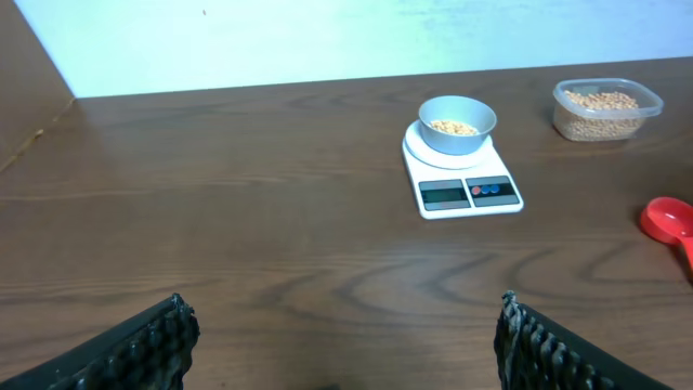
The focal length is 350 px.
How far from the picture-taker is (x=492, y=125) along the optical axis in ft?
1.773

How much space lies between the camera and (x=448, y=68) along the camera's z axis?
33.45 inches

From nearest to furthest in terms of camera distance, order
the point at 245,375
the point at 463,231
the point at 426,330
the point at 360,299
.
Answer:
the point at 245,375 < the point at 426,330 < the point at 360,299 < the point at 463,231

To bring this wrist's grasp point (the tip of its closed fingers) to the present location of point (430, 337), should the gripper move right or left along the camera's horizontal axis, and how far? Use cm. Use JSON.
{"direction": "right", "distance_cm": 9.2}

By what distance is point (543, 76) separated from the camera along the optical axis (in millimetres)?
824

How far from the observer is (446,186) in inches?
21.05

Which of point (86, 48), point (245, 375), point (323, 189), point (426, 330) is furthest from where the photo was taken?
point (86, 48)

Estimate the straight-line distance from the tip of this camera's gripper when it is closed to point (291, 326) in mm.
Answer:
340

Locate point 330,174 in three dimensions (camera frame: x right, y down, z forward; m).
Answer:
(-0.031, -0.034, 0.593)

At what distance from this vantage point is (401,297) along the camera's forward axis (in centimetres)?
42.9

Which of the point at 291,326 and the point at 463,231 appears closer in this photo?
the point at 291,326

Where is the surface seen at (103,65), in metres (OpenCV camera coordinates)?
(-0.550, -0.289, 0.777)

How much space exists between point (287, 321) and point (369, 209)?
8.03 inches

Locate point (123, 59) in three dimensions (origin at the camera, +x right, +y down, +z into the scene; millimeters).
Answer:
(-500, -301, 771)

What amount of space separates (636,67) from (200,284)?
1.053 meters

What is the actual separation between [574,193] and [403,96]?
0.390m

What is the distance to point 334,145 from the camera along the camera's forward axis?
65.4 cm

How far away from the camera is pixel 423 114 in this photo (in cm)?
58.3

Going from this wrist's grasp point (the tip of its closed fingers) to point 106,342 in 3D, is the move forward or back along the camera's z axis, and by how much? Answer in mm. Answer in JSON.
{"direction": "back", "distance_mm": 26}

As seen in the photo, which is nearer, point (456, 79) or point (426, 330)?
point (426, 330)

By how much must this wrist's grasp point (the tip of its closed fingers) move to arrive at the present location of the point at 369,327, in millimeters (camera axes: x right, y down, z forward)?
(24, 119, 308)

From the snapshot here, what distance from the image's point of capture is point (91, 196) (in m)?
0.576

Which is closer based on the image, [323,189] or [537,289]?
[537,289]

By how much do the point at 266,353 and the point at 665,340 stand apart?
0.437 meters

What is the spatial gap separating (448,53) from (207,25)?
1.774 ft

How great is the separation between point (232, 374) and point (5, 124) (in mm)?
679

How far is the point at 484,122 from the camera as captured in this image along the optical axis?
0.579 m
